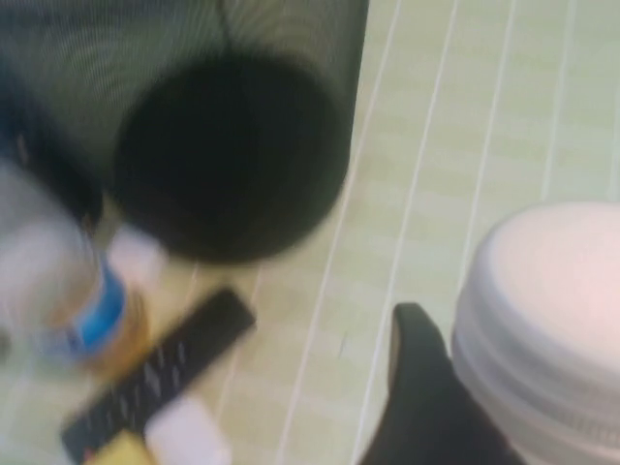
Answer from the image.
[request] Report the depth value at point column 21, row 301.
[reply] Approximately 386 millimetres.
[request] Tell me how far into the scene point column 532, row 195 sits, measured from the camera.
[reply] Approximately 569 millimetres.
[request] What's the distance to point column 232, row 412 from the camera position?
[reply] Approximately 478 millimetres.
